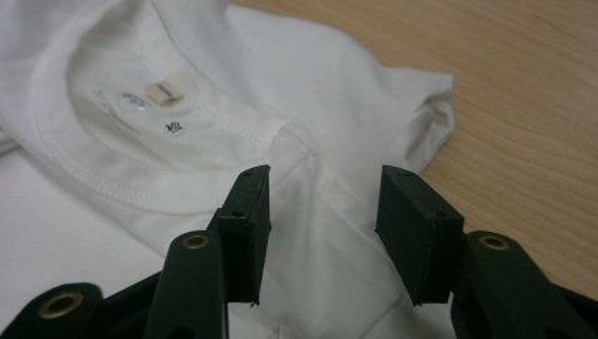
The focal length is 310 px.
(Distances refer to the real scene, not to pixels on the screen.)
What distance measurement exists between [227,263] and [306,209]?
0.037 meters

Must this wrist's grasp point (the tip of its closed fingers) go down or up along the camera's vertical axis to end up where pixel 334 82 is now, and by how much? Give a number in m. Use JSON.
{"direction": "up", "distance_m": 0.046}

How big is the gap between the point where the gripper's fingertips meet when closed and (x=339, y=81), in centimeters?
5.4

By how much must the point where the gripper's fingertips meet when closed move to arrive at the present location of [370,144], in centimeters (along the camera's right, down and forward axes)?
(1.9, -1.6, 0.5)

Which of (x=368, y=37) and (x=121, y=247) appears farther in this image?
(x=368, y=37)

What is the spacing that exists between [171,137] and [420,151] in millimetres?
102

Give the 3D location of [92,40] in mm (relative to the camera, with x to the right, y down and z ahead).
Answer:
(-94, -59, 139)

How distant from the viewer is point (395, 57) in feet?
0.594

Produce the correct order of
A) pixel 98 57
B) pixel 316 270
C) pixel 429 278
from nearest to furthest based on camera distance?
pixel 429 278, pixel 316 270, pixel 98 57

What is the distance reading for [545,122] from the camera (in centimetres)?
15.5

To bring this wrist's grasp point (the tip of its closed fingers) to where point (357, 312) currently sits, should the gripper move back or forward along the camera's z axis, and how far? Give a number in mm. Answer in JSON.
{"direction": "back", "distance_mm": 23}

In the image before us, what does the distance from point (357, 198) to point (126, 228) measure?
0.091 metres

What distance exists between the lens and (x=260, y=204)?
78 mm

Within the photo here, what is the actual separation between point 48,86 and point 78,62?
19 mm

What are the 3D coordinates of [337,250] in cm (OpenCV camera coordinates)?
(1.2, 2.6, 9.6)

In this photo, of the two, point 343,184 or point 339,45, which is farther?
point 339,45

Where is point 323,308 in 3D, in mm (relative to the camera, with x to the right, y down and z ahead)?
(7, 41, 89)

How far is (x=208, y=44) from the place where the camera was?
15.8 centimetres

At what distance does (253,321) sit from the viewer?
0.308 ft

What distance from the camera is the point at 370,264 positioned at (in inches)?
3.71

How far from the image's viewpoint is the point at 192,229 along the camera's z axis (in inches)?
4.00

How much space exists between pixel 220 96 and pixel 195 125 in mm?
20

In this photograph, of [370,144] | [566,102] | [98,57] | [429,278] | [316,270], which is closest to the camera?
[429,278]

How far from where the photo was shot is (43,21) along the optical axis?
139mm

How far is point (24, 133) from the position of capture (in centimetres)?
10.9

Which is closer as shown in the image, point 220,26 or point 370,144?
point 370,144

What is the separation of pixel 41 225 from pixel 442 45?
22.9 cm
